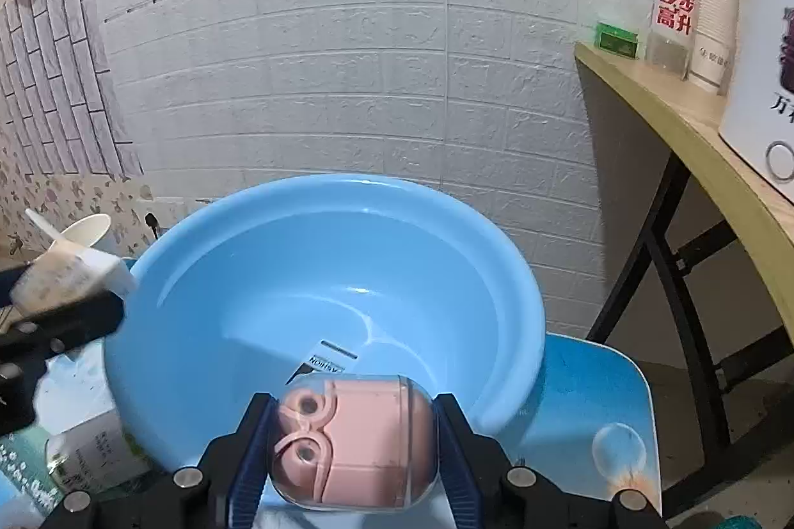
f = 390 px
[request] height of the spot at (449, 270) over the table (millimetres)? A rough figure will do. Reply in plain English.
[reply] It's 56 millimetres up.
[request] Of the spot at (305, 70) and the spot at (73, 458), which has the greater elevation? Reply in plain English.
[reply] The spot at (305, 70) is higher.
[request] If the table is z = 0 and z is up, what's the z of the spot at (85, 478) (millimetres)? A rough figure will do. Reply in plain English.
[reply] It's 34 millimetres up.
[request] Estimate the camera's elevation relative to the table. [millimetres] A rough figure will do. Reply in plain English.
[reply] It's 239 millimetres up.
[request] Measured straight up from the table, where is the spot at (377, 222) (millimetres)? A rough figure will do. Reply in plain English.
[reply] Its height is 65 millimetres.
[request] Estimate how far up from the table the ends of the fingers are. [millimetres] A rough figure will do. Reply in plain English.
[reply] The drop is 122 millimetres.
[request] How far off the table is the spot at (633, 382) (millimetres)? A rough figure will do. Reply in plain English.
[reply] Its height is 0 millimetres.
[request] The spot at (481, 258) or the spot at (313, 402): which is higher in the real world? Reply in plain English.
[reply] The spot at (313, 402) is higher.
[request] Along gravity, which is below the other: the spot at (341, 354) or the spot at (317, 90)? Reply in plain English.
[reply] The spot at (341, 354) is lower.
